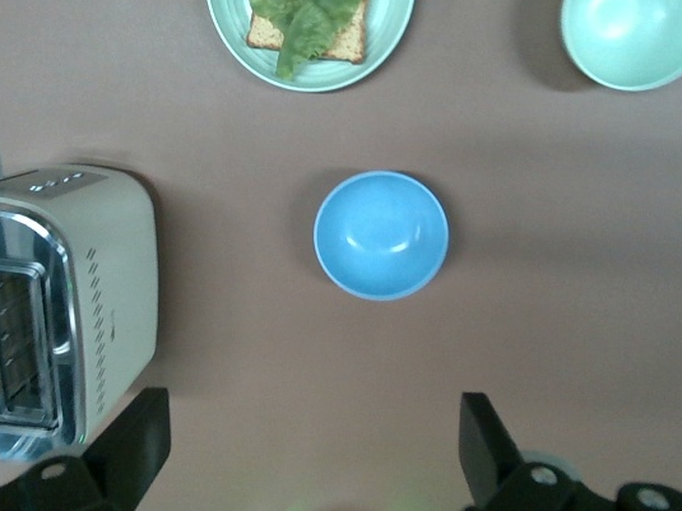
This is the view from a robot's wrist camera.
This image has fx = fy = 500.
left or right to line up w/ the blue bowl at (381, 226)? right
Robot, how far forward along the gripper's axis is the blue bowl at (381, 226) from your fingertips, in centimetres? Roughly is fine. roughly 38cm
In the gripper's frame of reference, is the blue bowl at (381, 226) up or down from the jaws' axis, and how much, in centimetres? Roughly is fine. up 4cm
